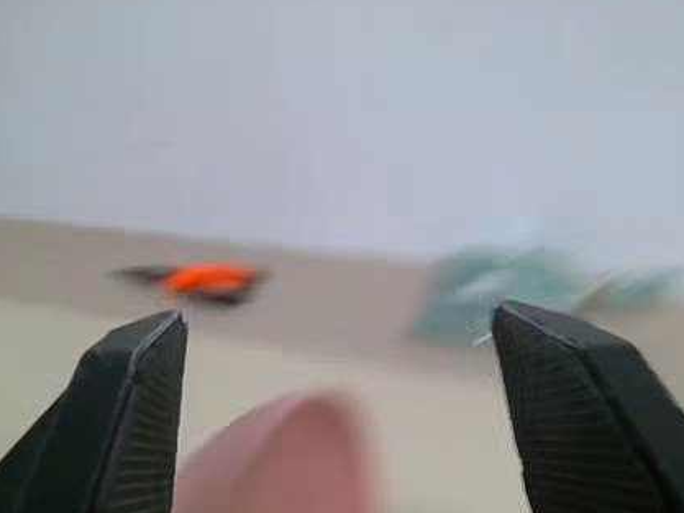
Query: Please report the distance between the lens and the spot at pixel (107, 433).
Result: 62 millimetres
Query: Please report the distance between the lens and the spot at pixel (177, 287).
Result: 612 millimetres
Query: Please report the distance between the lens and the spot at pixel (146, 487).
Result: 70 millimetres
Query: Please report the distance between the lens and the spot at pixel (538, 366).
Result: 86 millimetres
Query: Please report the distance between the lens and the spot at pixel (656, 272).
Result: 585 millimetres
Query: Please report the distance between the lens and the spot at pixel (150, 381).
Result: 74 millimetres
